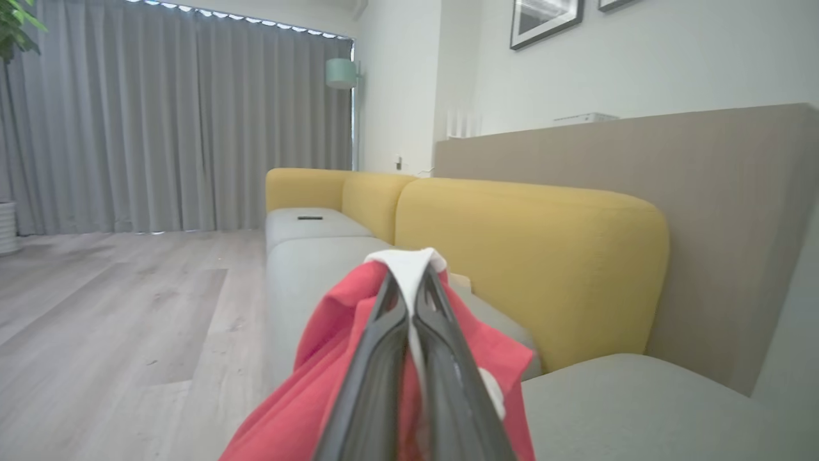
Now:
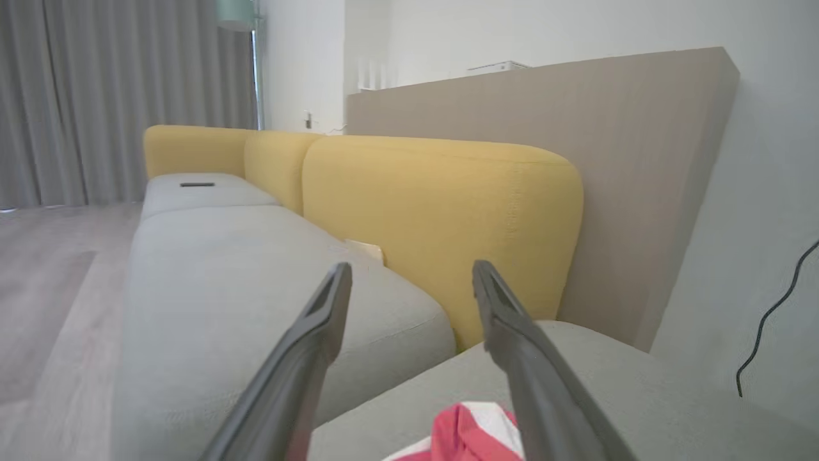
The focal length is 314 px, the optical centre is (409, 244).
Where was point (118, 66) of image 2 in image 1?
[249, 120]
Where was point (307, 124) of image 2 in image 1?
[397, 166]
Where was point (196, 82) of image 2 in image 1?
[306, 131]
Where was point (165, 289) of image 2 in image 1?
[309, 301]
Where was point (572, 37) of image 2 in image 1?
[657, 87]
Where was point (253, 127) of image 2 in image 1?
[348, 168]
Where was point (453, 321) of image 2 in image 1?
[539, 347]
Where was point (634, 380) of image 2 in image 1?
[716, 409]
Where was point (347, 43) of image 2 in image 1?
[439, 98]
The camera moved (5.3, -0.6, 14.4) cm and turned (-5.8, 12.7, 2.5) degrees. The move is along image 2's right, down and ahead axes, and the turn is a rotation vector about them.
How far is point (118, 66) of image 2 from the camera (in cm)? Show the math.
Same point in image 1: (249, 120)
Lens distortion: too large to triangulate
Estimated depth ≈ 242.0 cm
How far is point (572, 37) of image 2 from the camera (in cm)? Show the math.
Same point in image 1: (657, 87)
Lens distortion: too large to triangulate
Estimated depth ≈ 99.0 cm
